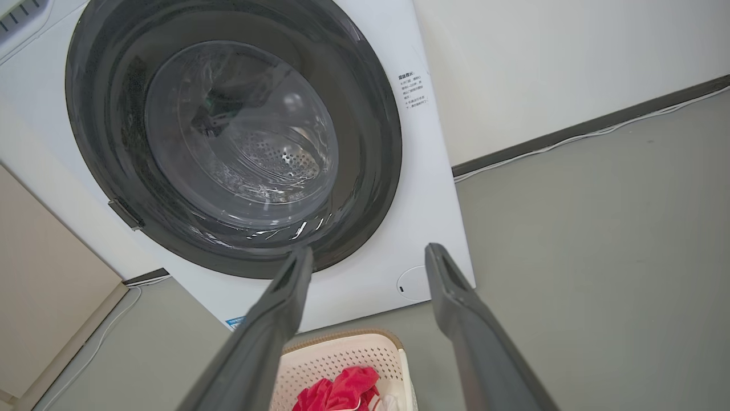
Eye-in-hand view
What's the range from the camera to pixel (338, 49)?
a) 34.0 cm
b) 59.5 cm
c) 11.1 cm
d) 19.4 cm
a

Could you estimate how far pixel (203, 147) is from the camera?
a) 21.1 cm
b) 46.3 cm
b

Pixel (453, 129) is how far from the camera?
a) 90.5 cm
b) 158.7 cm
a

Work out how far pixel (609, 260) is from the camera's viewpoint.
a) 54.6 cm
b) 153.0 cm
c) 91.4 cm
a

what is distance of pixel (328, 280) to the camera
a) 118.5 cm
b) 246.7 cm
c) 56.9 cm
c

how far between pixel (453, 129) and pixel (328, 280)
a) 95.5 cm
b) 42.2 cm
c) 63.5 cm
c

Is pixel (105, 271) or is pixel (401, 149) the farther one from the camera?
a) pixel (105, 271)
b) pixel (401, 149)
a

